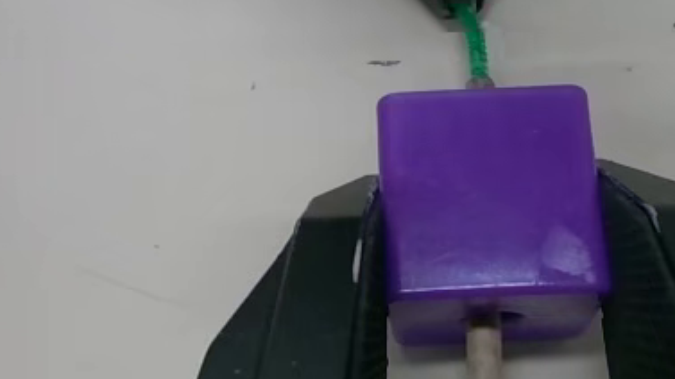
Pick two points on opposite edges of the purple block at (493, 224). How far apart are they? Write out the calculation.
Real size ≈ 2.9 cm
Edge pixels: (486, 90), (498, 310)
Size in pixels = √((498 - 486)² + (310 - 90)²) = 220 px
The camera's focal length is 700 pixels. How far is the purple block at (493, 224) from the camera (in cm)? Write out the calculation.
Distance = focal length × real size / size in pixels = 700 × 2.9 / 220 = 9.2 cm
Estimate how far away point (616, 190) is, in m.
0.084
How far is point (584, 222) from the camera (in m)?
0.086
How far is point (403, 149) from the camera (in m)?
0.091
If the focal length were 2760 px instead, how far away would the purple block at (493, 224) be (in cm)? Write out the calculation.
Distance = focal length × real size / size in pixels = 2760 × 2.9 / 220 = 36.4 cm
